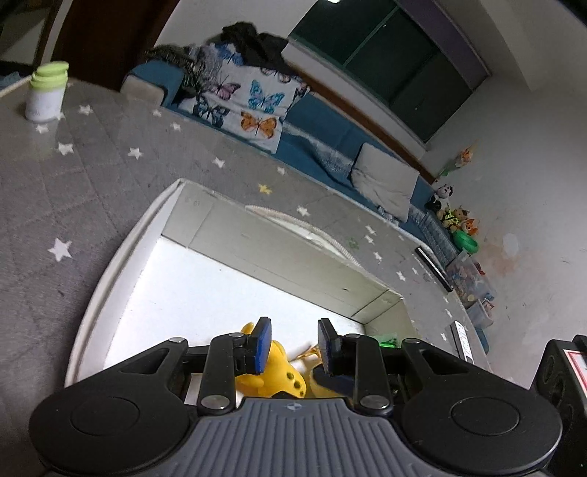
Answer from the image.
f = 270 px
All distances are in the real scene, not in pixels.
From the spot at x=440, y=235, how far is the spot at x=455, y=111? 1.679 meters.
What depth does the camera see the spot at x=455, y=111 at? 2.474 meters.
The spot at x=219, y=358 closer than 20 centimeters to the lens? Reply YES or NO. YES.
